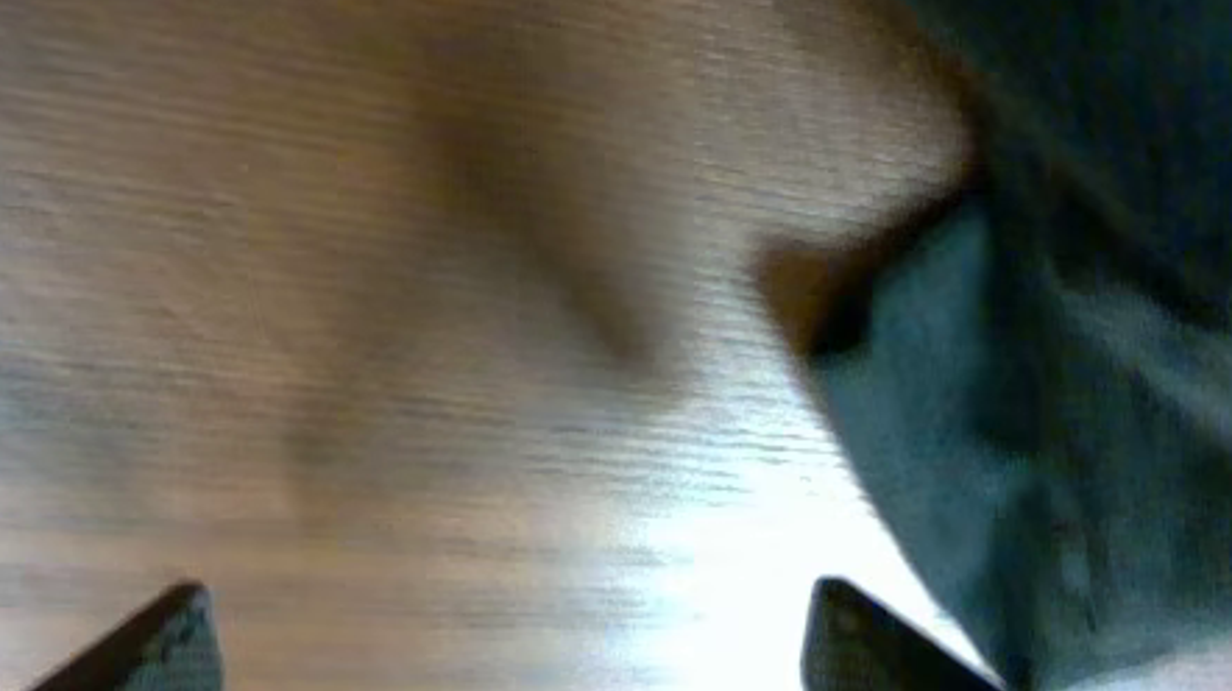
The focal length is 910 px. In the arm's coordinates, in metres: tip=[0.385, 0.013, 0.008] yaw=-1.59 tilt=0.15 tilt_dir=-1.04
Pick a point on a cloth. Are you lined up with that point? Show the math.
Cloth: at (1133, 282)
Spot straight below the gripper: (492, 519)
Error right in the image ≈ 0.080 m
Error up in the image ≈ 0.029 m
Image right, in the arm's axes = (cos(yaw), sin(yaw)) = (cos(-1.59), sin(-1.59)) = (-0.019, -1.000)
Image up, in the arm's axes = (-sin(yaw), cos(yaw)) = (1.000, -0.019)
Move = error right × image right + error up × image up = 0.080 × (-0.019, -1.000) + 0.029 × (1.000, -0.019) = (0.027, -0.081) m
Target = tip + move = (0.385, 0.013) + (0.027, -0.081) = (0.412, -0.068) m
Distance to move = √(0.027² + (-0.081)²) = 0.085 m
Lined up (within 0.02 m)? 0.085 ≥ 0.02, so no
